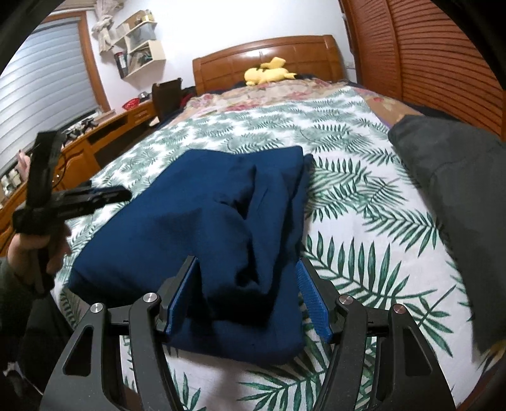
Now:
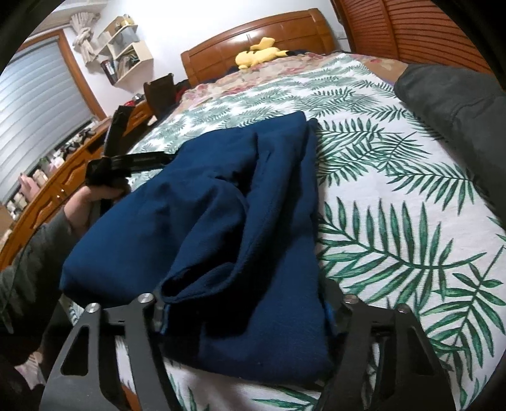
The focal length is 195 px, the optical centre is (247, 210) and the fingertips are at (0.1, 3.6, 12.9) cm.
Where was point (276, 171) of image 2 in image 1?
[271, 207]
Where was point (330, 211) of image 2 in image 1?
[311, 242]
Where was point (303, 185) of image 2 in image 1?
[291, 220]
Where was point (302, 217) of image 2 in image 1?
[290, 246]
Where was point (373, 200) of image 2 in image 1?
[347, 238]
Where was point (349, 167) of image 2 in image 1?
[333, 205]
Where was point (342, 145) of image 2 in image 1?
[330, 184]
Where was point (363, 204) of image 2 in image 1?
[338, 240]
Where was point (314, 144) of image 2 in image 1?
[306, 181]
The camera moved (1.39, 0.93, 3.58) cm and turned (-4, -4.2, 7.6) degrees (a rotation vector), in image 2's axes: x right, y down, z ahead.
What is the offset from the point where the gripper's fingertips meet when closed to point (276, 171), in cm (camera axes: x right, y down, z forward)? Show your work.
Match in image 1: (271, 207)
Lens distortion: small
With the camera's turn undone = (271, 207) rotated by (4, 4.2, -7.6) degrees = (284, 189)
Disparity in y = 189 − 171 = 18 px
Pixels from centre = 189 − 210 = -21 px
Depth = (focal length × move down − pixels from centre × move ahead) / disparity = (195 × 0.93 − (-21) × 3.58) / 18 = (181.35 − (-75.18)) / 18 = 256.53 / 18 = 14.3 cm
Right of the camera = (x − centre x) × depth / focal length = (276 − 247) × 14.3 / 195 = 2.1 cm
Down from the camera = (y − centre y) × depth / focal length = (171 − 210) × 14.3 / 195 = -2.9 cm
From the fingertips = (right, down, depth) − fingertips = (2.1, -2.9, 14.3) − (0.1, 3.6, 12.9) = (2.0, -6.5, 1.4) cm
Between the fingers? no
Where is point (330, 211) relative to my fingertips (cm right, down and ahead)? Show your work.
Match in image 1: (311, 242)
Lens distortion: small
With the camera's turn undone = (311, 242) rotated by (4, 4.2, -7.6) degrees = (330, 219)
Disparity in y = 219 − 211 = 8 px, too small to triangulate
Estimated depth ≈ 14.6 cm
Right of the camera ≈ 6.6 cm
Down from the camera ≈ 0.1 cm
From the fingertips = (right, down, depth) − fingertips = (6.6, 0.1, 14.6) − (0.1, 3.6, 12.9) = (6.5, -3.5, 1.7) cm
Between the fingers? no
